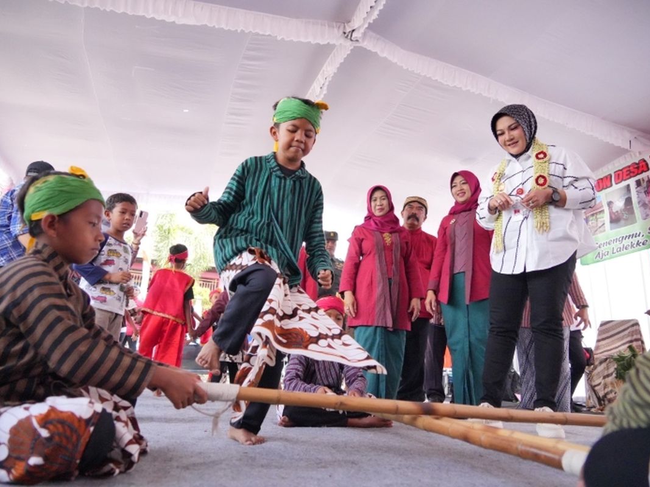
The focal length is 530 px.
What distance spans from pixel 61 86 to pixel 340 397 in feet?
18.4

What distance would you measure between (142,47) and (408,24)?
2.57 m

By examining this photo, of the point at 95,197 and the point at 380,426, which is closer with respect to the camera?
the point at 95,197

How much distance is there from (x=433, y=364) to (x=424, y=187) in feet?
14.3

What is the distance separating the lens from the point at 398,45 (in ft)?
17.0

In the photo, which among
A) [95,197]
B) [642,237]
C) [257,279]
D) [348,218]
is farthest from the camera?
[348,218]

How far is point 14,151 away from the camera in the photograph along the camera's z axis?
24.3ft

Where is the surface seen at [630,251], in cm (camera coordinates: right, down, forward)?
(341, 9, 600)

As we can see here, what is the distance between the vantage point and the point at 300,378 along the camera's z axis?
2.91 metres

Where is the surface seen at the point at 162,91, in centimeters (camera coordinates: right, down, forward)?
(-181, -170, 593)

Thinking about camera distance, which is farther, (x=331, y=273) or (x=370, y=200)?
(x=370, y=200)

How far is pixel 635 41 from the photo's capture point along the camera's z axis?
4.39 m

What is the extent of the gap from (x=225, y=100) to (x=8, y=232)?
390 centimetres

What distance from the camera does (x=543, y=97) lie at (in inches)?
214

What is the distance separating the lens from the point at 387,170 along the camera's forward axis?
25.3 feet

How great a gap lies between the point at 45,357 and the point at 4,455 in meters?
0.22

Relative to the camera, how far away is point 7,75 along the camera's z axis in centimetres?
564

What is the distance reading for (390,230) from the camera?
154 inches

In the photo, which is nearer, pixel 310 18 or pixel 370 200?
pixel 370 200

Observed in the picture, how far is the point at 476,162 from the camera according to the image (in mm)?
7024

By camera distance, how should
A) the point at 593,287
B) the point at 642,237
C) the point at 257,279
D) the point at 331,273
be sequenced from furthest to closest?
1. the point at 593,287
2. the point at 642,237
3. the point at 331,273
4. the point at 257,279

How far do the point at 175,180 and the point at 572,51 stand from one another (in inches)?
237

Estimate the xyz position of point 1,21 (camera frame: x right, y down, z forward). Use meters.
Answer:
(-2.90, -1.99, 4.73)
